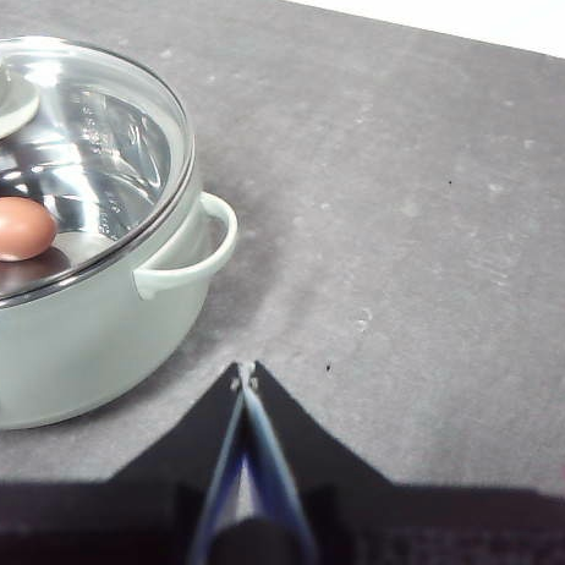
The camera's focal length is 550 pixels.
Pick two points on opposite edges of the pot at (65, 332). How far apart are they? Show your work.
Real size ≈ 26.1 cm
Edges: (40, 37), (40, 424)
Size in the image = 424 − 37 = 387 px
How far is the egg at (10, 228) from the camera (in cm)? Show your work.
Real size ≈ 4.3 cm
Edges: (10, 197), (10, 262)
Size in the image = 262 − 197 = 65 px
Depth = focal length × real size ÷ size in the image = 550 × 4.3 ÷ 65 = 36.4 cm
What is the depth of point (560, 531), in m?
0.053
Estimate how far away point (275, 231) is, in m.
0.474
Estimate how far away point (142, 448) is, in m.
0.351
